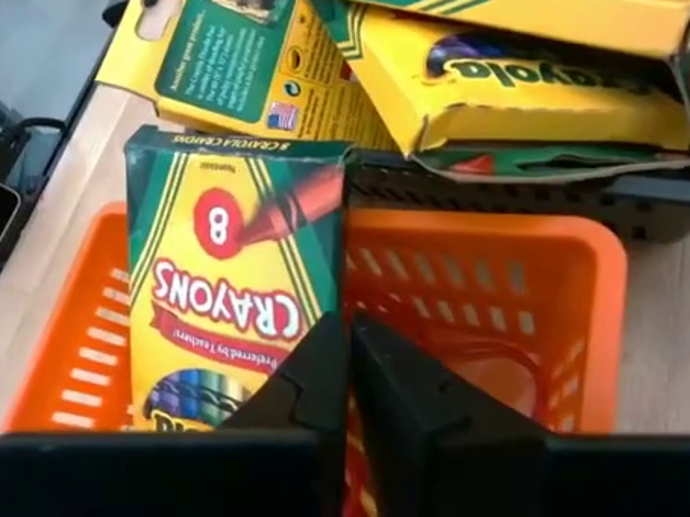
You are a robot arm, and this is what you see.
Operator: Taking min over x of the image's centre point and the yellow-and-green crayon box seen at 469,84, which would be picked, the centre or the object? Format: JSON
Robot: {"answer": "the centre"}
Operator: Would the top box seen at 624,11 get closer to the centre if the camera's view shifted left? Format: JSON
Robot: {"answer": "no"}
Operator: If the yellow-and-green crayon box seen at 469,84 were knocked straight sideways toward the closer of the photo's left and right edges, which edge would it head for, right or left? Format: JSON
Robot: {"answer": "right"}
